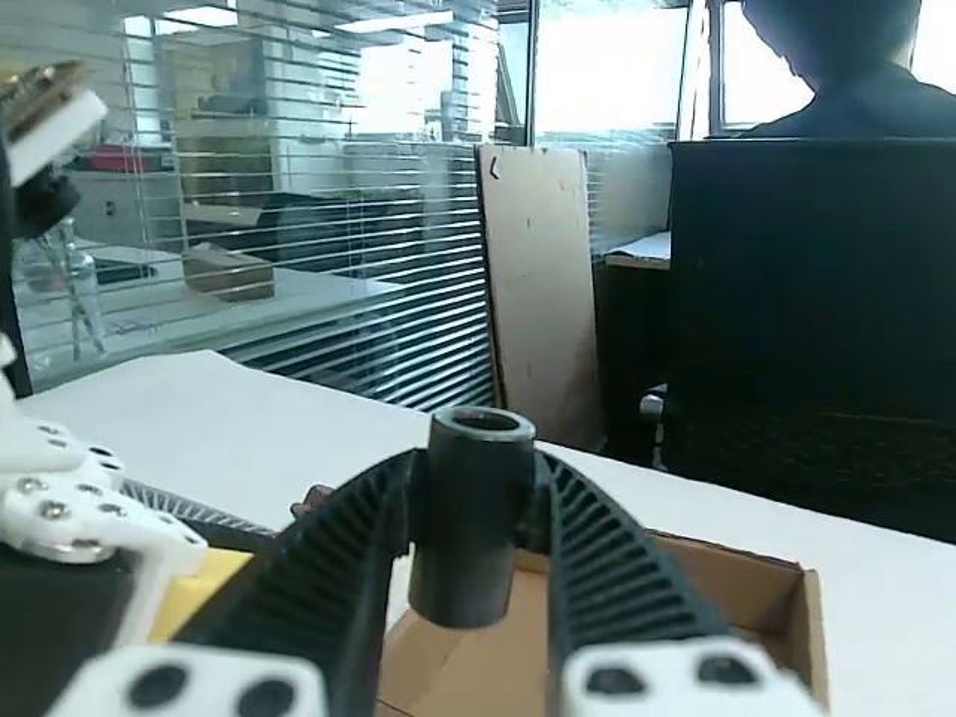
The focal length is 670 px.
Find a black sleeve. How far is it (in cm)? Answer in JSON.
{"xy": [474, 523], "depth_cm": 11.8}
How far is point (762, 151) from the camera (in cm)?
65.5
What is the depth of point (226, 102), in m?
1.043
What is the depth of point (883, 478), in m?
0.710
